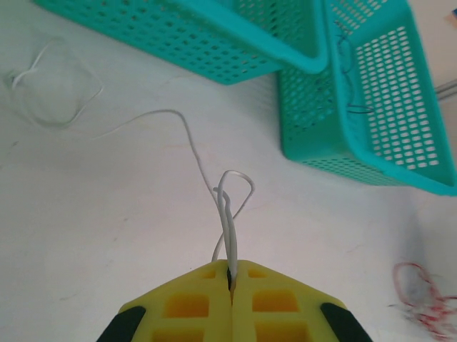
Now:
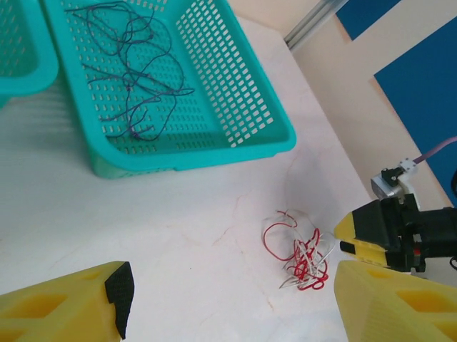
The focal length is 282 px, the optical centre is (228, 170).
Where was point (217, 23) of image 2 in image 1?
[404, 59]
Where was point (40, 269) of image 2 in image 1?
[236, 210]
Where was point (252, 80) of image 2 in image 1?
[426, 120]
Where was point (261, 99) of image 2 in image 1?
[431, 140]
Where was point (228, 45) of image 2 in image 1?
[410, 82]
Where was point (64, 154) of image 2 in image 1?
[265, 127]
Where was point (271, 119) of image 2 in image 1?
[436, 161]
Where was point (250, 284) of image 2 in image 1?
[366, 305]
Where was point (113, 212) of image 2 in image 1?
[286, 189]
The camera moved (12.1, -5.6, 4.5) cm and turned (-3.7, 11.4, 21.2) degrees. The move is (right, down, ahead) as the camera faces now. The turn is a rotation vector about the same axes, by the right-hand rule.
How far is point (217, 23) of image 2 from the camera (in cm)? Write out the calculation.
In image 1: (404, 59)
Lens distortion: small
With the camera's turn undone = (404, 59) rotated by (3.7, -11.4, -21.2) degrees = (289, 4)
Disparity in x = 289 - 217 = 72 px
Pixels from centre = 289 - 228 = 61 px
Depth = (focal length · move right - pixels from centre · move ahead) / disparity = (282 · 12.1 - 61 · 4.5) / 72 = (3412.2 - 274.5) / 72 = 3137.7 / 72 = 43.6 cm
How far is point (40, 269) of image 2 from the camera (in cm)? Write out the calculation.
In image 1: (236, 210)
Lens distortion: small
With the camera's turn undone = (236, 210) rotated by (3.7, -11.4, -21.2) degrees = (192, 197)
Disparity in x = 192 - 40 = 152 px
Pixels from centre = 192 - 228 = -36 px
Depth = (focal length · move right - pixels from centre · move ahead) / disparity = (282 · 12.1 - (-36) · 4.5) / 152 = (3412.2 - (-162)) / 152 = 3574.2 / 152 = 23.5 cm
